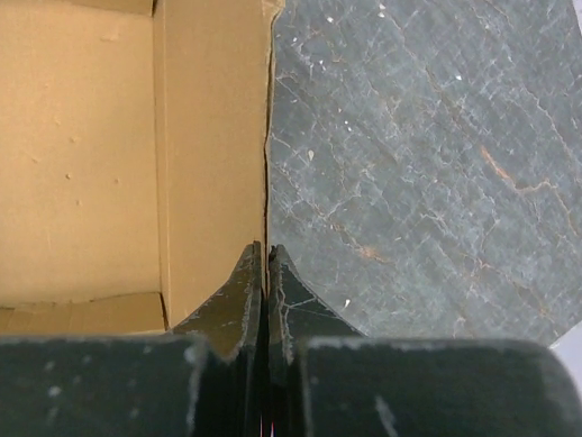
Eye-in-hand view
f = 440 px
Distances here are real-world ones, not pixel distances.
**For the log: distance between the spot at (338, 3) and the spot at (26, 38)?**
Approx. 10.2 inches

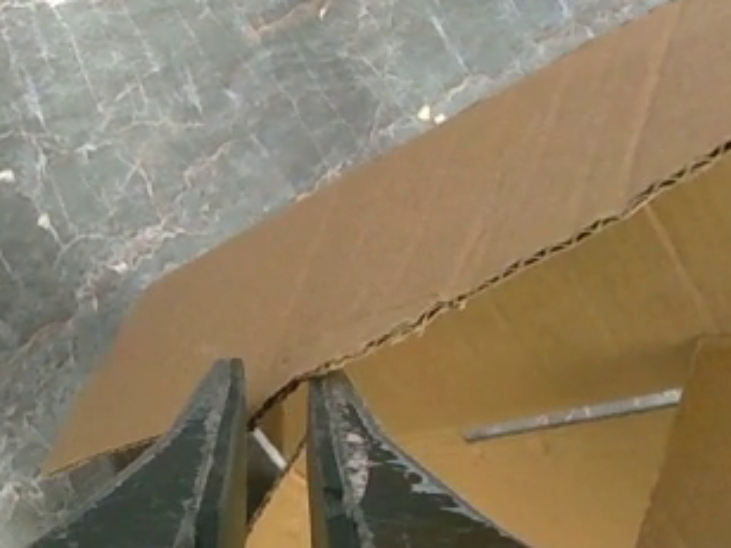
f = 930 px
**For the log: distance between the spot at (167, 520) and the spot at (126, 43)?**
Approx. 7.5 inches

